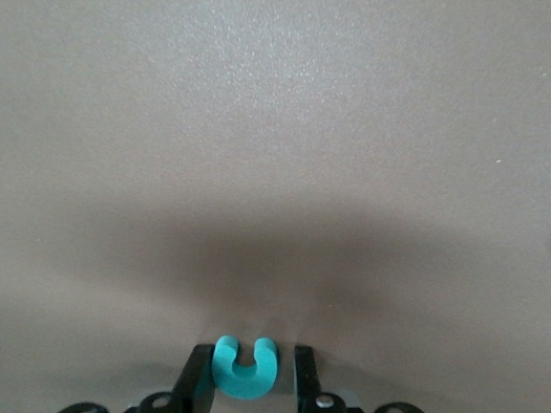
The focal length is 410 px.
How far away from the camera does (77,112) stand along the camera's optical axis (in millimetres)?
145

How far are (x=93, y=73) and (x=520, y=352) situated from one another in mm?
189

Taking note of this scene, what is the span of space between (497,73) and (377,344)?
0.107m

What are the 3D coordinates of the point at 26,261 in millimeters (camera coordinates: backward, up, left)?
(-152, -21, 94)

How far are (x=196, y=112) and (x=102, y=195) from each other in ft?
0.151

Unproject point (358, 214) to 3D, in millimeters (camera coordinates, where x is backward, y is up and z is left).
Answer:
(-148, -3, -30)

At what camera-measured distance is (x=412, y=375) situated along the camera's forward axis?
15.6 centimetres

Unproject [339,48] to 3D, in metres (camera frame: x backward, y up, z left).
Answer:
(-0.141, 0.054, -0.022)

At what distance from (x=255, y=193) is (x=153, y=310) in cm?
5.9

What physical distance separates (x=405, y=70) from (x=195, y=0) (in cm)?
7.6

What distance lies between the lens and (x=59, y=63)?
143 millimetres

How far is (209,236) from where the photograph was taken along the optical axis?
15.0 cm

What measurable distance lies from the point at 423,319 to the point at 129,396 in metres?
0.119

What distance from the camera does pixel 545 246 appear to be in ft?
0.488

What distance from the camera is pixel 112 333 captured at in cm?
15.5

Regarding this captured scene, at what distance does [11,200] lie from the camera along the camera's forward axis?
0.149m

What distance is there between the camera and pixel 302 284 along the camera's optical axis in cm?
15.2

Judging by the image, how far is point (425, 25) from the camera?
0.139 metres
